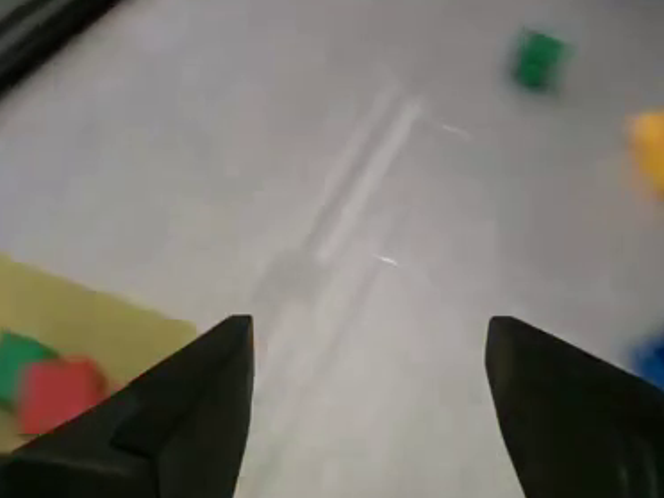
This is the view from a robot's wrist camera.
### What depth does the camera see the point at (400, 229) at (mm)? Number only.
369

### Please estimate how far the point at (638, 43) lies from the point at (400, 229). In mm, please. Number only.
290

### What's the z-distance of the point at (54, 368) from the camera (mm)? Number only.
251

